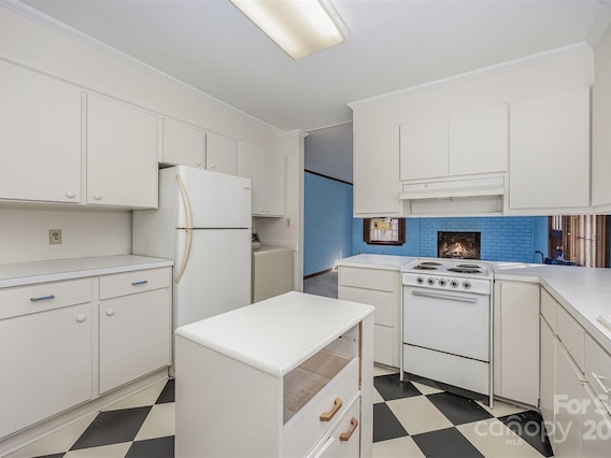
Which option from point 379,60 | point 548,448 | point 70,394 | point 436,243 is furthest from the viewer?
point 436,243

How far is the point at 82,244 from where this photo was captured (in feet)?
7.50

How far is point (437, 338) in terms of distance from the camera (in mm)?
2024

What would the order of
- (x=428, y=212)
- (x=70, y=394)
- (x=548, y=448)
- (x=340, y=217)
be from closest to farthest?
(x=548, y=448), (x=70, y=394), (x=428, y=212), (x=340, y=217)

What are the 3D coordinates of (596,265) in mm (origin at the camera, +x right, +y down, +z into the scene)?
(2354, 291, 2096)

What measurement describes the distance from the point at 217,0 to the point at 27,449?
270 centimetres

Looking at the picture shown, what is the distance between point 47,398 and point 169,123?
2.07m

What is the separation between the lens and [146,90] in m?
2.32

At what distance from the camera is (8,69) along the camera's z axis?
1.68m

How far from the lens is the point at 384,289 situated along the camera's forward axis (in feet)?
7.58

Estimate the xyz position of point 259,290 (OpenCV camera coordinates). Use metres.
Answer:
(-0.49, 0.68, 3.08)

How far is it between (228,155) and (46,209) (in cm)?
153

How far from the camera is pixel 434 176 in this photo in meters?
2.39

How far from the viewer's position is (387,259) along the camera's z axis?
2620 millimetres

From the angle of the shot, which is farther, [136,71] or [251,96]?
[251,96]

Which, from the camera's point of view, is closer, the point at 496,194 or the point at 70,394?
the point at 70,394

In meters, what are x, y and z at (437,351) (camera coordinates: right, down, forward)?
(1.00, 0.92, 2.03)

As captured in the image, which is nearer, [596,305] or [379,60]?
[596,305]

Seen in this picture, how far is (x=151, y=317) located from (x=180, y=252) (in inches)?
20.5

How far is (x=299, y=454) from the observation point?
2.70 feet

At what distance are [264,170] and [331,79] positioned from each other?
4.66 ft

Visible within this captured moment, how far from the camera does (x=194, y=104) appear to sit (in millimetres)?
2676

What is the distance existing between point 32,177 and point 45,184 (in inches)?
2.6
